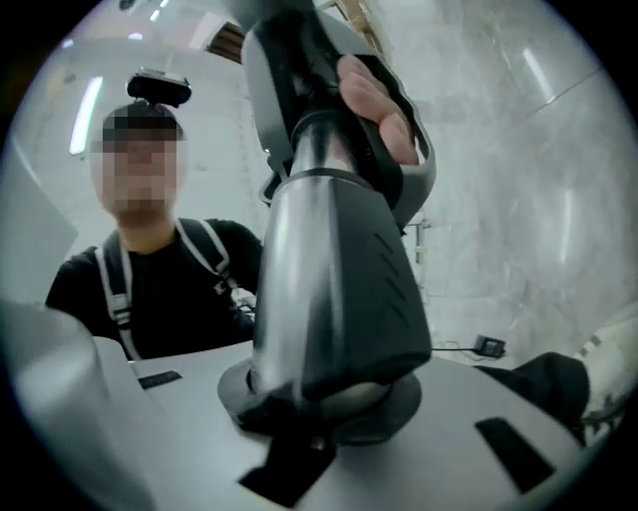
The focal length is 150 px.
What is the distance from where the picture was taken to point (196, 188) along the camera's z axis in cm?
195.3

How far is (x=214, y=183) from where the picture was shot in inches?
87.44

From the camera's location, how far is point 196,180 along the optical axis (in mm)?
1933

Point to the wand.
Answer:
(334, 280)
